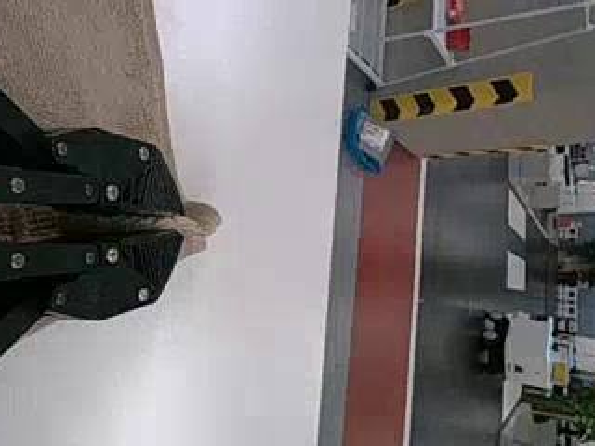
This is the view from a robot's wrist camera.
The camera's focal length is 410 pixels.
What depth does the camera see pixel 304,350 at?
Roughly 35cm.

What is the distance between the camera and pixel 590,274?
Roughly 1199cm.

Which is the far one, pixel 428,91 or pixel 594,372?
Pixel 594,372.

Pixel 424,80 or pixel 469,279: which one is nearer the camera?
Pixel 424,80.

At what distance from the camera does pixel 209,281 appear?
Roughly 28cm.

